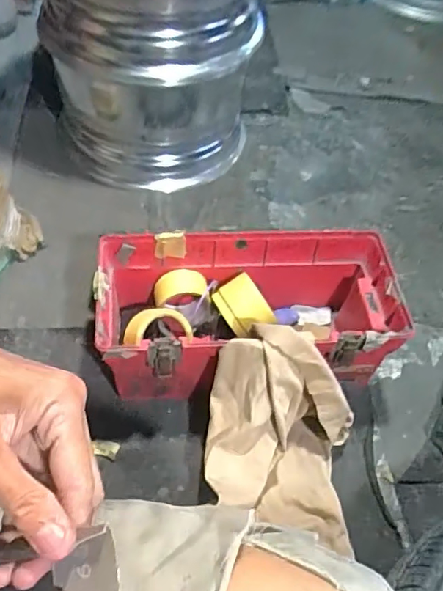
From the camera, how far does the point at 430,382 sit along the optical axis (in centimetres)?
86.9

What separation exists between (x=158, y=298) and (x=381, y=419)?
1.301ft

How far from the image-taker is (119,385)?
75.7 cm

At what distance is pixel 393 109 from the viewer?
4.335ft

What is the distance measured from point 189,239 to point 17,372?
0.57 meters

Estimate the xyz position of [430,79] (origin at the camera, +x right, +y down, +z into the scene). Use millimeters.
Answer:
(551, -564, 1510)

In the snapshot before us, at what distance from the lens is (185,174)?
1119 millimetres

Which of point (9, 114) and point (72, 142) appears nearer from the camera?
point (72, 142)

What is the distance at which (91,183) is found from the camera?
3.711ft

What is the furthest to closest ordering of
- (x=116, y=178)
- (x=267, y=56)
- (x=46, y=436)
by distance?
1. (x=267, y=56)
2. (x=116, y=178)
3. (x=46, y=436)

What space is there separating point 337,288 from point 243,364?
0.900 ft

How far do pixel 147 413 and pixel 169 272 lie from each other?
0.22m

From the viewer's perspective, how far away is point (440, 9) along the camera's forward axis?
1.69 meters

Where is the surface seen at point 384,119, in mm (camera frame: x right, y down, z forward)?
(367, -393, 1277)

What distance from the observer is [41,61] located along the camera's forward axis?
1360 mm

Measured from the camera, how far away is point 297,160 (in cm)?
123.1

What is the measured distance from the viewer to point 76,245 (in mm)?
1008

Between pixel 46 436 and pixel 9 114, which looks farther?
pixel 9 114

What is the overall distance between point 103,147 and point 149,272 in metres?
0.39

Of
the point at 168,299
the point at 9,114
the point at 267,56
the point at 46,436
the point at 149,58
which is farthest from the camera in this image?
the point at 267,56

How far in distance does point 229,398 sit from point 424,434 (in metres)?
0.32

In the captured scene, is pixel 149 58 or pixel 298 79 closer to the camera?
pixel 149 58

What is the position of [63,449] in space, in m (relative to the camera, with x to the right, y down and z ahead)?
(-0.077, 0.075, 0.252)
